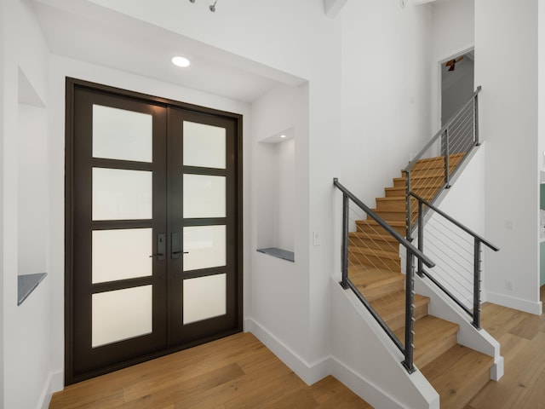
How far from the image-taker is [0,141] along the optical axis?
118 cm

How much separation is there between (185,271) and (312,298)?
1.34 m

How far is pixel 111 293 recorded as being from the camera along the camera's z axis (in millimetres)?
2354

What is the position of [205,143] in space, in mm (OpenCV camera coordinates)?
(-729, -664, 2863)

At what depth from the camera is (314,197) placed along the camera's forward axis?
2.24 meters

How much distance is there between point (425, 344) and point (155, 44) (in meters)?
3.21

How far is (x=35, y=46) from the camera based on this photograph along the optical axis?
168cm

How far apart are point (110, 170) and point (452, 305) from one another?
3.48m

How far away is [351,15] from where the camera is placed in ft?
12.7

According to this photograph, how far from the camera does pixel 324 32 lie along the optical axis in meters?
2.32

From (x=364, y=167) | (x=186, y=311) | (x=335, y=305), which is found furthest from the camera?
(x=364, y=167)

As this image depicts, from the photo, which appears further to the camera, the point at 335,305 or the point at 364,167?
the point at 364,167

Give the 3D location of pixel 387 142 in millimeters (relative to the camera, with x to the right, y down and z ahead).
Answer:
(1905, -1019, 4332)

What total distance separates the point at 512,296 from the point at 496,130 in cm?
238

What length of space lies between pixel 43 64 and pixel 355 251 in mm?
3424

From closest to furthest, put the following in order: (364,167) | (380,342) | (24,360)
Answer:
(24,360)
(380,342)
(364,167)

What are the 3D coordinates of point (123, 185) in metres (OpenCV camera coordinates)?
(-1.37, -0.18, 2.42)

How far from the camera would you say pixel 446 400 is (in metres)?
1.83

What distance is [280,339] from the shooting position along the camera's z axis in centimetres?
255

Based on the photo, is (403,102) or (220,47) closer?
(220,47)

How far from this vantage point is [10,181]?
1291 mm

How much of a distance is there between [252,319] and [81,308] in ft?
5.47

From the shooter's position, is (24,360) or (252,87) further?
(252,87)
